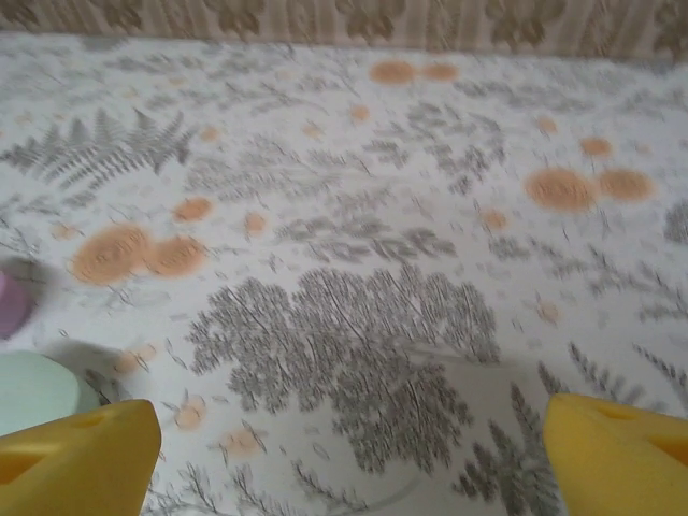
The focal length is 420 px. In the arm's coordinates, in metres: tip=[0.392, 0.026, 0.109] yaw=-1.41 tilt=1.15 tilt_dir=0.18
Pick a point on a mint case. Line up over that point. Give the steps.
Mint case: pixel (31, 393)
Where the gripper would land: (364, 503)
Error right in the picture ~ -0.139 m
Error up in the picture ~ 0.039 m
Picture right, in the arm's axes = (cos(yaw), sin(yaw)) = (cos(-1.41), sin(-1.41)) = (0.160, -0.987)
Picture up, in the arm's axes = (-sin(yaw), cos(yaw)) = (0.987, 0.160)
Move = error right * picture right + error up * picture up = -0.139 * (0.160, -0.987) + 0.039 * (0.987, 0.160) = (0.016, 0.143) m
Goal = tip + move = (0.392, 0.026) + (0.016, 0.143) = (0.408, 0.169) m
Length of the move = sqrt(0.016**2 + 0.143**2) = 0.144 m
Lined up before moving (within 0.02 m)? 0.144 >= 0.02, so no
